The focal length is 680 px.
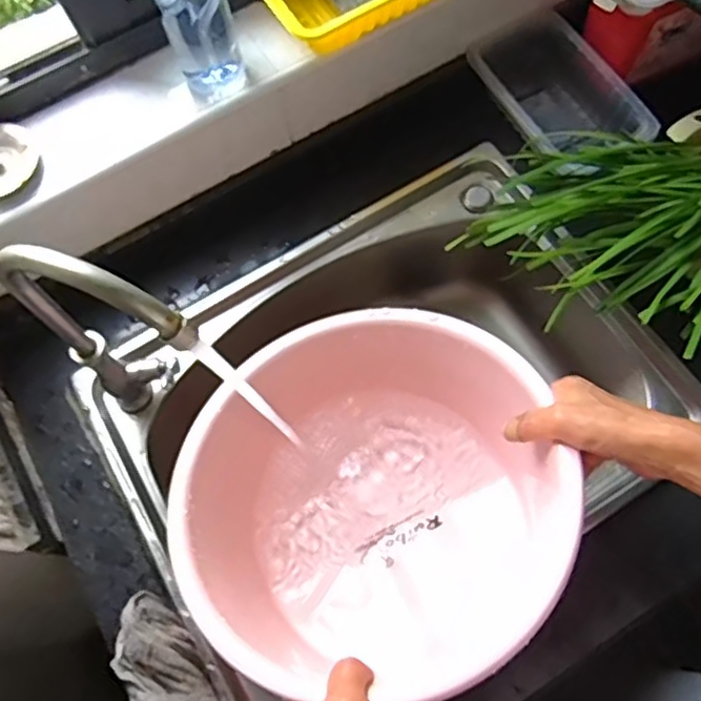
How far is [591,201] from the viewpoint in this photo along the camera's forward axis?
652mm

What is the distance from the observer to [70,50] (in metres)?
0.656

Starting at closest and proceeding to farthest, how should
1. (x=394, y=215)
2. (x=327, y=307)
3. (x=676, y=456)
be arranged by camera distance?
(x=676, y=456)
(x=394, y=215)
(x=327, y=307)

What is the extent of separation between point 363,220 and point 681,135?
0.360 m

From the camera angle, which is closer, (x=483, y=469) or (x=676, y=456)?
(x=676, y=456)

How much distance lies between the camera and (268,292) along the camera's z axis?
2.541ft

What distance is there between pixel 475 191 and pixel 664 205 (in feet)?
0.698

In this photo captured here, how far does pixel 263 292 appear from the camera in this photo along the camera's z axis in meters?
0.773

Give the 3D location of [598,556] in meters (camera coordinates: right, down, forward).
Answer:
(0.236, 0.196, 0.663)

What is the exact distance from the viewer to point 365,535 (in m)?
0.691

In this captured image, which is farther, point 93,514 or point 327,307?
point 327,307

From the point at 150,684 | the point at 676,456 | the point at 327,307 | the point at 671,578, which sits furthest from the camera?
the point at 327,307

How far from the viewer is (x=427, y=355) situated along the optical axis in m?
0.679

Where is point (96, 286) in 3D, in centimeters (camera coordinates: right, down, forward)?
(-16.4, -4.2, 43.8)

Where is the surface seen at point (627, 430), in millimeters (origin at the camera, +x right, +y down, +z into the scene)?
(210, 60, 520)

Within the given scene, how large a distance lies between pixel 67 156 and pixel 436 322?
0.393 meters

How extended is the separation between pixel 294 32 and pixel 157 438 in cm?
43.0

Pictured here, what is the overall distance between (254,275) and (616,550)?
0.464m

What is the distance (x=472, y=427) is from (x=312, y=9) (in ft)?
1.529

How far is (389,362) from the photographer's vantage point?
708 millimetres

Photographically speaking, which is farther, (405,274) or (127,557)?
(405,274)

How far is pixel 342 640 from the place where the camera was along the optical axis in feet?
2.088

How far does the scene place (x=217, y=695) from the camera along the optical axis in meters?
0.621
